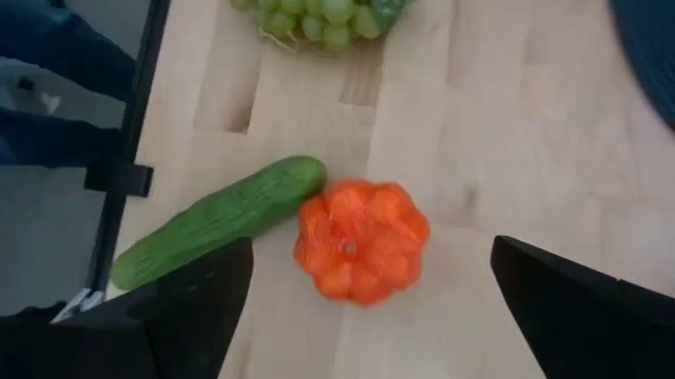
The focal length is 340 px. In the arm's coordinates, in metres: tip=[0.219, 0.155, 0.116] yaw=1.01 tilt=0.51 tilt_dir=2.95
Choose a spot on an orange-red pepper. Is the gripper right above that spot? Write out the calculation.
Orange-red pepper: at (362, 241)
Spot straight below the gripper: (385, 242)
Error right in the picture ≈ -0.012 m
Error up in the picture ≈ 0.000 m
Picture right, in the arm's axes = (cos(yaw), sin(yaw)) = (cos(1.01), sin(1.01)) = (0.532, 0.847)
Picture up, in the arm's axes = (-sin(yaw), cos(yaw)) = (-0.847, 0.532)
Move = error right · picture right + error up · picture up = -0.012 · (0.532, 0.847) + 0.000 · (-0.847, 0.532) = (-0.006, -0.010) m
Target = tip + move = (0.219, 0.155) + (-0.006, -0.010) = (0.213, 0.145) m
Distance to move = √((-0.006)² + (-0.010)²) = 0.012 m
Lined up (within 0.02 m)? 0.012 < 0.02, so yes
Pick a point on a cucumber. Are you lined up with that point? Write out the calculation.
Cucumber: at (217, 221)
Spot straight below the gripper: (385, 242)
Error right in the picture ≈ -0.107 m
Error up in the picture ≈ 0.011 m
Picture right, in the arm's axes = (cos(yaw), sin(yaw)) = (cos(1.01), sin(1.01)) = (0.532, 0.847)
Picture up, in the arm's axes = (-sin(yaw), cos(yaw)) = (-0.847, 0.532)
Move = error right · picture right + error up · picture up = -0.107 · (0.532, 0.847) + 0.011 · (-0.847, 0.532) = (-0.066, -0.085) m
Target = tip + move = (0.219, 0.155) + (-0.066, -0.085) = (0.153, 0.070) m
Distance to move = √((-0.066)² + (-0.085)²) = 0.108 m
Lined up (within 0.02 m)? 0.108 ≥ 0.02, so no
